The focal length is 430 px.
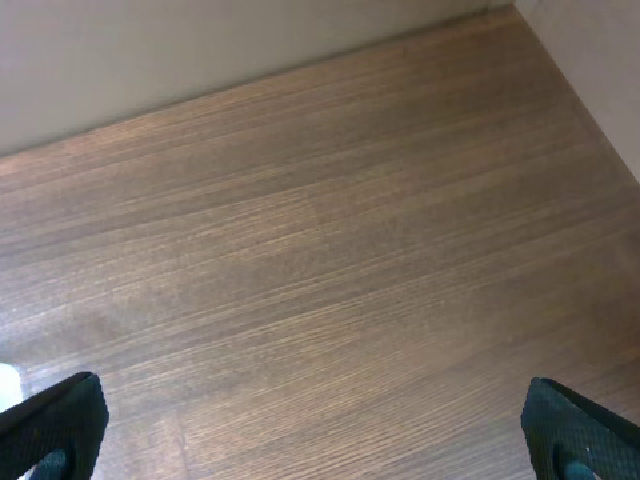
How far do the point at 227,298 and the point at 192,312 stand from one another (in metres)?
0.032

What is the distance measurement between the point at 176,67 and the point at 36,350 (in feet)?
0.928

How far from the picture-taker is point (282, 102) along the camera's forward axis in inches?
17.87

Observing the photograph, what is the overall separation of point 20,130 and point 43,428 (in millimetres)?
429

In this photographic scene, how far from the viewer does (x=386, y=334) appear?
378mm

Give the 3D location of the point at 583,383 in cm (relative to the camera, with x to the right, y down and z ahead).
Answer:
(22.5, 12.3, 37.1)

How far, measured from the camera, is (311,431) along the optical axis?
0.348 meters

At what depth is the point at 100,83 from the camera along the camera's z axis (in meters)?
0.392

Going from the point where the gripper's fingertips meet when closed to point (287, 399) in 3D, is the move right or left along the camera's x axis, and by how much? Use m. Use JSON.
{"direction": "left", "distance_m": 0.025}

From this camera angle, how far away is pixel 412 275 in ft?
1.301

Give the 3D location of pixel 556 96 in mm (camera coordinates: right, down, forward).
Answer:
(258, -157, 472)

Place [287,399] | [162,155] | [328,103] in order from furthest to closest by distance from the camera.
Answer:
[328,103] > [162,155] > [287,399]

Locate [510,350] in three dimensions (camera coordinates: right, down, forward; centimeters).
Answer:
(16.5, 9.6, 37.8)

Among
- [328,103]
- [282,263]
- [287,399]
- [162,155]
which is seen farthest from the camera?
[328,103]

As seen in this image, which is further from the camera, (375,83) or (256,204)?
(375,83)

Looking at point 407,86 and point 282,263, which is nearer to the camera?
point 282,263

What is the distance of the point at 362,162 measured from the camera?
434 millimetres

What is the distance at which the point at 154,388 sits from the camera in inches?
13.96

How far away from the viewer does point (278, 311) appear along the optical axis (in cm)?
38.0

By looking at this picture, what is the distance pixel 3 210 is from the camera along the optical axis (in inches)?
15.77

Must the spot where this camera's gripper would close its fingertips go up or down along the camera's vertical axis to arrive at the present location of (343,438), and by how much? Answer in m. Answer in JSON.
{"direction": "down", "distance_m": 0.125}

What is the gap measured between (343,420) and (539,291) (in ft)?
0.695

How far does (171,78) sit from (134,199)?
12.4cm

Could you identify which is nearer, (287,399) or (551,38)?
(287,399)

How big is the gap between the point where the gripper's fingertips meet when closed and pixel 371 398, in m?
0.285

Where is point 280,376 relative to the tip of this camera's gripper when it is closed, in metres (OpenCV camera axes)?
(-0.031, 0.080, 0.267)

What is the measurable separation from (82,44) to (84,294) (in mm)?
211
